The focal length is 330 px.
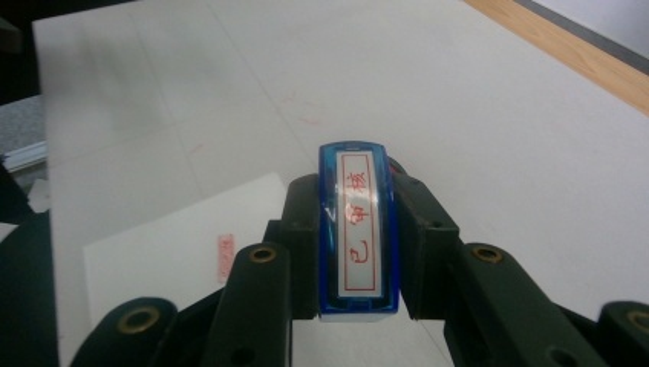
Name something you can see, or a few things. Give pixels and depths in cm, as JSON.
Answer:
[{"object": "stamp", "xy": [357, 230], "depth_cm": 8.7}, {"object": "sheet", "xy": [192, 245], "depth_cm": 23.7}]

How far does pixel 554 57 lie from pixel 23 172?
1.460 metres

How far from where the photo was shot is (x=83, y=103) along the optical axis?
0.323 m

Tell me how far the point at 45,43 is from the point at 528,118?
1.727 ft

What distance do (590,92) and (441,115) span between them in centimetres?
16.3

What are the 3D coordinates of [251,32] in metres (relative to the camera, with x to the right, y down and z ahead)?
(-0.085, -0.178, 0.392)

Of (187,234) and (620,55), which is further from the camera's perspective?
(620,55)

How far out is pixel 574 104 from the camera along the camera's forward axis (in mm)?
323

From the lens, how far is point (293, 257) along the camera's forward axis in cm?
7.6

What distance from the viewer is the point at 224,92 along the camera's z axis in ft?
1.089

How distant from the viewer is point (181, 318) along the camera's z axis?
6.2cm

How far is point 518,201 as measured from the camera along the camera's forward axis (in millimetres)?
258

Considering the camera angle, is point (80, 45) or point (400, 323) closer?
point (400, 323)

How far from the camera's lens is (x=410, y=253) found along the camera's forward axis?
0.080m

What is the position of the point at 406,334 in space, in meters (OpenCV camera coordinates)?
(0.051, 0.093, 0.203)

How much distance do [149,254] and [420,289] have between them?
0.215 m

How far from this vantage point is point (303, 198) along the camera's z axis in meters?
0.090

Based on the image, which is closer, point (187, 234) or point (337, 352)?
point (337, 352)
